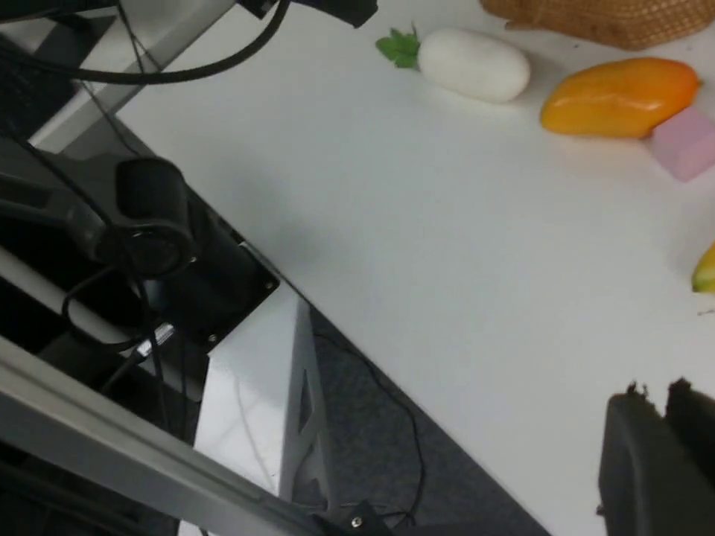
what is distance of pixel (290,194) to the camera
722 mm.
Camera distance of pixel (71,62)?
1132 mm.
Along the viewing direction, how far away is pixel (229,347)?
641 mm.
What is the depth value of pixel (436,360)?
527 mm.
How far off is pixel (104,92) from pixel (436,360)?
780 mm.
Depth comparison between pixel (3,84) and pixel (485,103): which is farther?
Pixel (3,84).
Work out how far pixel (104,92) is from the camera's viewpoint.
1066 mm.
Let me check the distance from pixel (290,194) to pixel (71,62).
623 mm.
